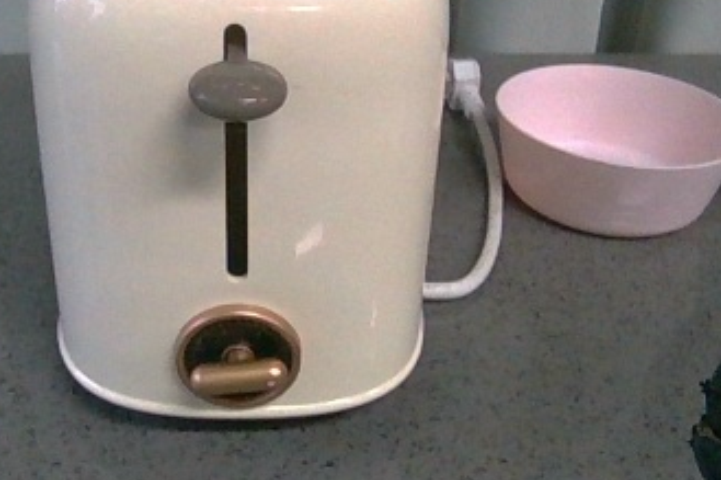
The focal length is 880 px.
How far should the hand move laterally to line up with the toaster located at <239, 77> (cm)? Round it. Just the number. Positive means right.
-1
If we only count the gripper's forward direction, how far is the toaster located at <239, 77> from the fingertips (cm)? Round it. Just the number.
12
